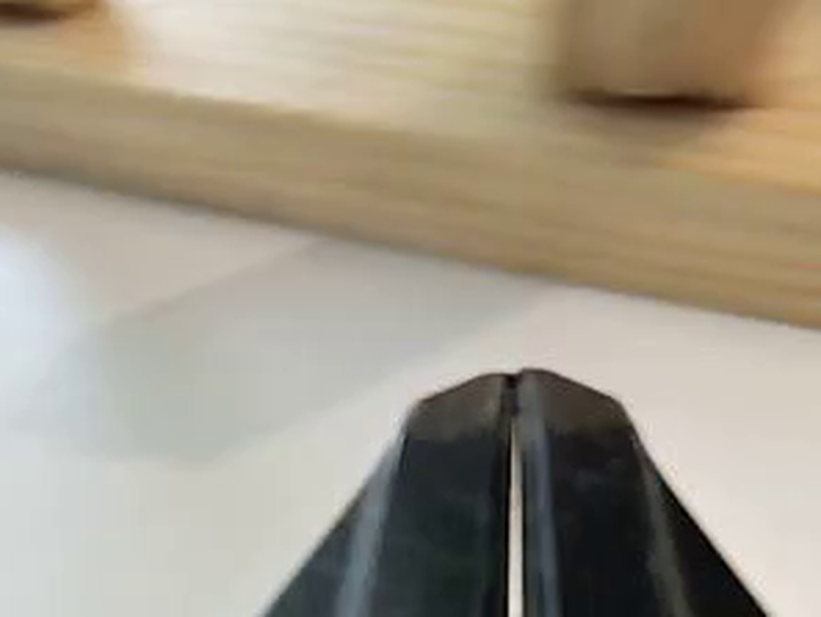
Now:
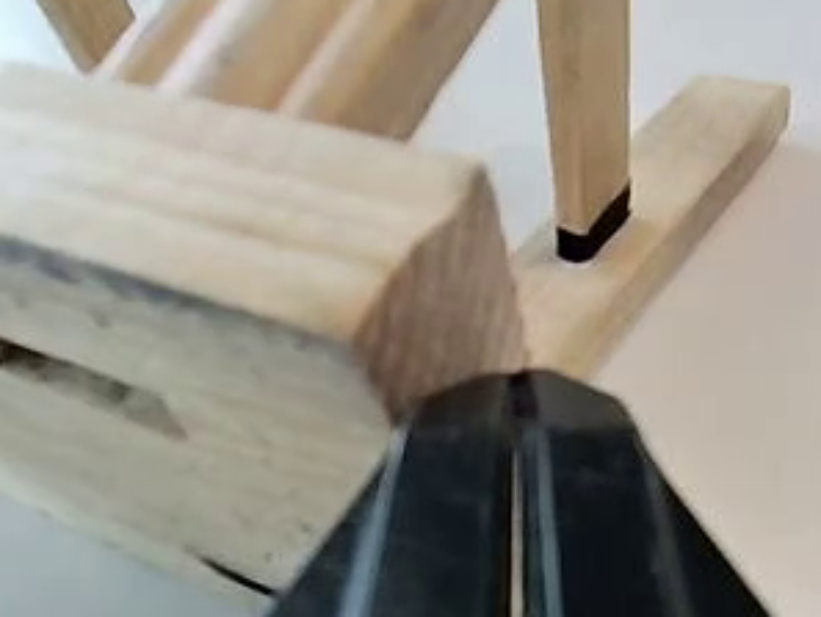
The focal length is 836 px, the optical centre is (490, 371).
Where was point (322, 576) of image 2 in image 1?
on the gripper
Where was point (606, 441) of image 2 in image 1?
on the gripper
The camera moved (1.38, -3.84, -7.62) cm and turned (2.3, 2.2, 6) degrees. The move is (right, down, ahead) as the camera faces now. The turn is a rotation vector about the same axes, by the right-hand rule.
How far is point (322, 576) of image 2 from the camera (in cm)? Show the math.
In image 1: it moves with the camera, so can't triangulate
Estimated depth ~ 6.7 cm
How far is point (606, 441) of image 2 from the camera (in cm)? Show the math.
In image 1: it moves with the camera, so can't triangulate
Estimated depth ~ 7.6 cm
